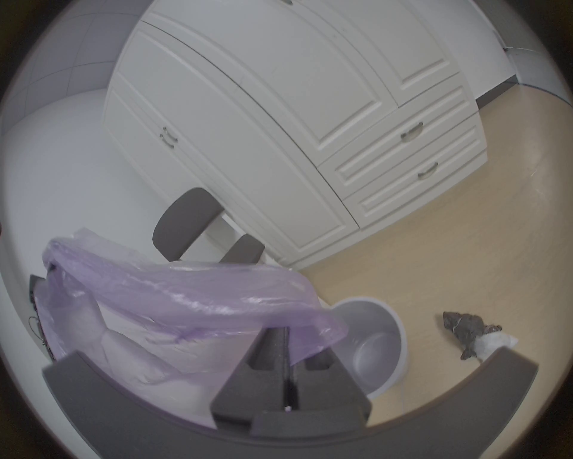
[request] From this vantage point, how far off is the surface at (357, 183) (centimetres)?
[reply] 59.1cm
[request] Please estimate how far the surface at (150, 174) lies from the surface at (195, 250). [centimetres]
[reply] 59.8cm
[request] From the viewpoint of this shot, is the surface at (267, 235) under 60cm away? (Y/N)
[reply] N
